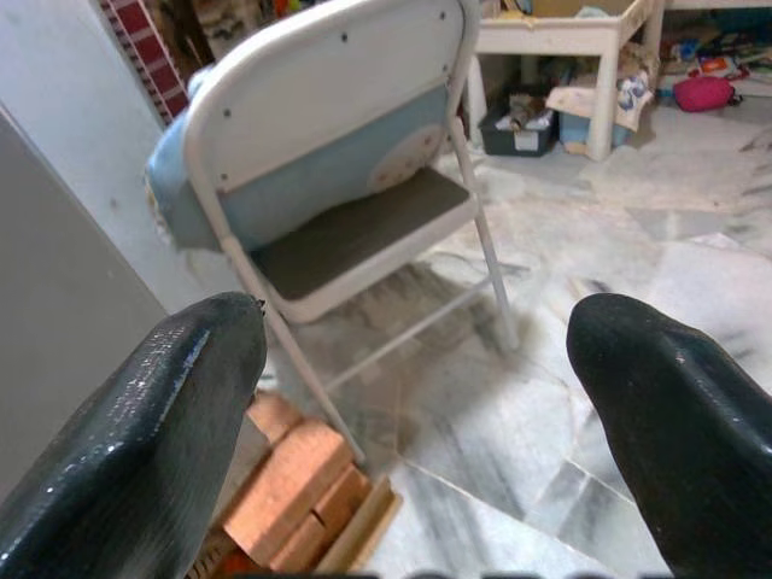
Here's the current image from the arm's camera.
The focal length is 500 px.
- measured depth of the brown box at (x=311, y=457): 74.3 cm
- width (the brown box at (x=311, y=457)): 9.6 cm
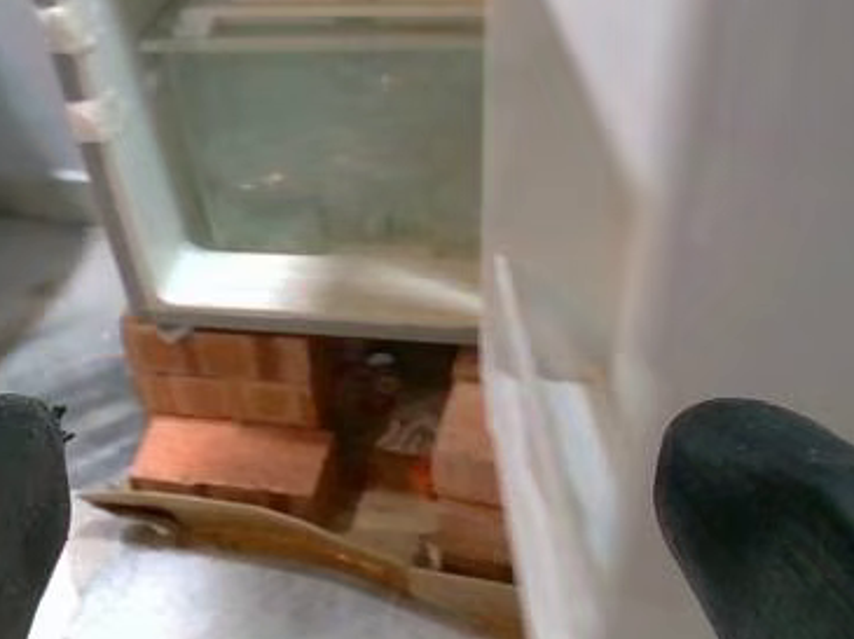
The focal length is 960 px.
- measured depth of the brown box at (x=272, y=466): 98.6 cm
